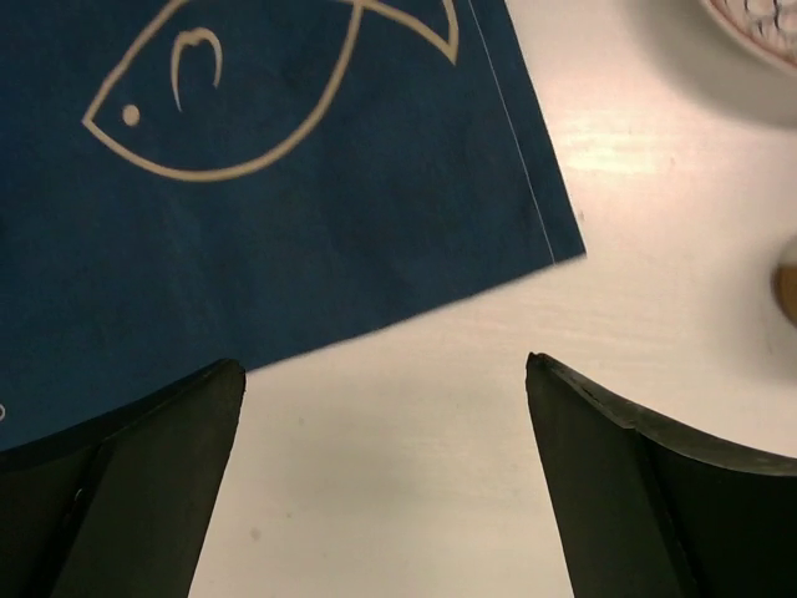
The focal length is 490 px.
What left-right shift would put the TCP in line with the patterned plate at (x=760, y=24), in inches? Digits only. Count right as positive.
+7.4

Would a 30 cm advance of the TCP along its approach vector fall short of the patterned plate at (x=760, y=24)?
no

